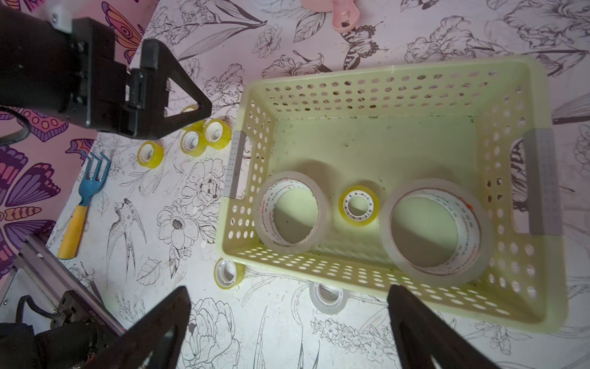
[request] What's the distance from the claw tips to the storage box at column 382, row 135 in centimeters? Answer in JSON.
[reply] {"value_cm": 25.5}
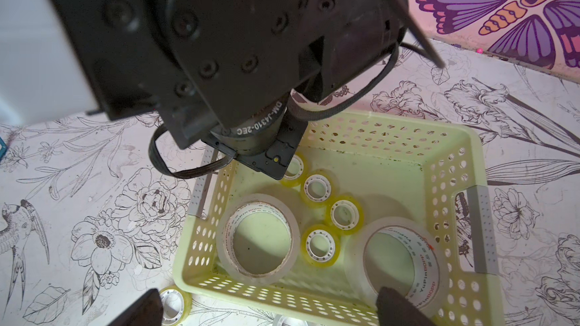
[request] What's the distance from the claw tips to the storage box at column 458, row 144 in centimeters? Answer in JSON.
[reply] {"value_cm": 29.0}
